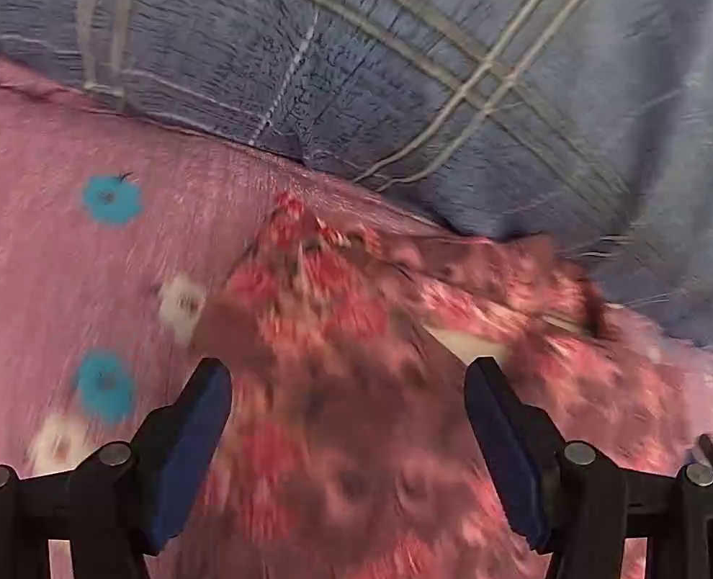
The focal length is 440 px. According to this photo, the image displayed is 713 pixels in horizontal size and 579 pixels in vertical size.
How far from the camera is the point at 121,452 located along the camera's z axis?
0.241 ft

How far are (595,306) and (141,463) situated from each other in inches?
10.82

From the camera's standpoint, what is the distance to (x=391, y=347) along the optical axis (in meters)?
0.179

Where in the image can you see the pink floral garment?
[370,428]

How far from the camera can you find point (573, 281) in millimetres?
255

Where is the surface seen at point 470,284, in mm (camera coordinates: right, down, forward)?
(54, -2, 206)

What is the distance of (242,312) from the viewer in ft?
0.499

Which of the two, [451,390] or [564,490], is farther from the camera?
[451,390]

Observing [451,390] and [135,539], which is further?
[451,390]

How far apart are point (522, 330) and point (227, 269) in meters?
0.148

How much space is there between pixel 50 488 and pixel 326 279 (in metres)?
0.123

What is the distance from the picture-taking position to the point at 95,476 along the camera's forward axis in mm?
66

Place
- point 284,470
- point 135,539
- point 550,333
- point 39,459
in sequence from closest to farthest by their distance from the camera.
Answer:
point 135,539 → point 39,459 → point 284,470 → point 550,333

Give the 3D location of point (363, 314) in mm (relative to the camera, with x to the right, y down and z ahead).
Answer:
(3, 10, 175)

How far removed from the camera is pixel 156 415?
0.283ft

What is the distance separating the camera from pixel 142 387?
130 mm

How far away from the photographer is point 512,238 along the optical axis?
227 mm

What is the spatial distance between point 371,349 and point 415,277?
0.038 meters
